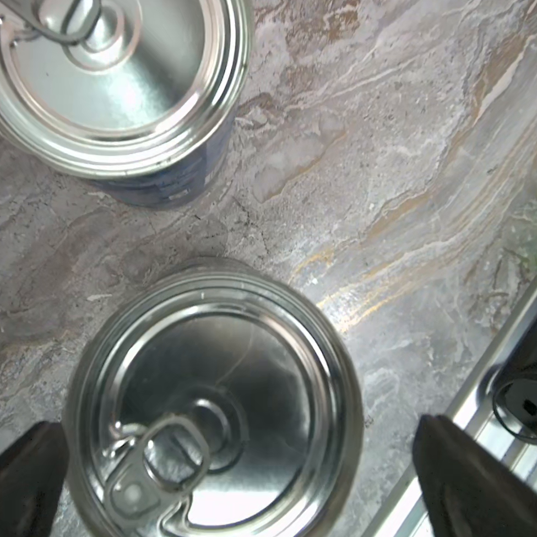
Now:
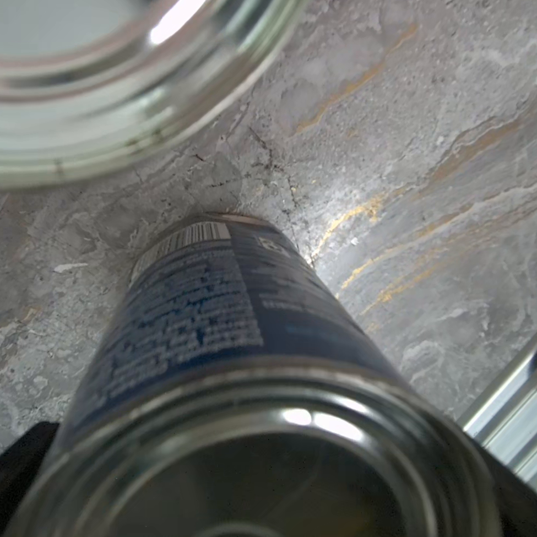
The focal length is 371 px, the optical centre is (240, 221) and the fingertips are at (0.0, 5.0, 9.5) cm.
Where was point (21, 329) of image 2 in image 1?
[56, 346]
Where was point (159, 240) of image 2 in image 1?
[166, 276]
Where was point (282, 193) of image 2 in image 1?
[258, 243]
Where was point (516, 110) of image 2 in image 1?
[425, 186]
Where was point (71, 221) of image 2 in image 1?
[103, 262]
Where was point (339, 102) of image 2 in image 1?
[295, 180]
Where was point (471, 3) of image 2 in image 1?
[381, 117]
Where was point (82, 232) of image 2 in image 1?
[111, 270]
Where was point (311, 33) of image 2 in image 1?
[273, 136]
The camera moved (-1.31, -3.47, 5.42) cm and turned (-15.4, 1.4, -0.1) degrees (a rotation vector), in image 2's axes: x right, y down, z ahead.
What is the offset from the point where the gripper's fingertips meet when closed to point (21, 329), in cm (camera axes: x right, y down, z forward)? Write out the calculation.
In image 1: (56, 346)
Lens distortion: small
Without the rotation = (56, 346) rotated by (15.4, -1.4, 0.1) degrees = (54, 242)
Shift in y = 242 − 329 = -87 px
Pixels from centre = 242 − 221 = 21 px
Depth = (focal length × move down − pixels from centre × move ahead) ÷ shift = (371 × (-3.47) − 21 × 5.42) ÷ (-87) = (-1287.37 − 113.82) ÷ (-87) = -1401.19 ÷ (-87) = 16.1 cm
Right of the camera ≈ -9.5 cm
Down from the camera ≈ 4.4 cm
Offset = (right, down, depth) − fingertips = (-9.5, 4.4, 16.1) − (0.0, 5.0, 9.5) = (-9.5, -0.6, 6.6) cm
If I closed now, would that point be between the fingertips? no
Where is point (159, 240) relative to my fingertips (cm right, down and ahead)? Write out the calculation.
In image 1: (166, 276)
Lens distortion: small, but non-square pixels can throw off triangulation
Depth ≈ 15.4 cm
Right of the camera = (x − centre x) × depth ÷ focal length = (159 − 240) × 15.4 ÷ 371 = -3.4 cm
Down from the camera = (y − centre y) × depth ÷ focal length = (240 − 221) × 15.4 ÷ 371 = 0.8 cm
Offset = (right, down, depth) − fingertips = (-3.4, 0.8, 15.4) − (0.0, 5.0, 9.5) = (-3.4, -4.2, 5.9) cm
If I closed now, would that point be between the fingertips? no
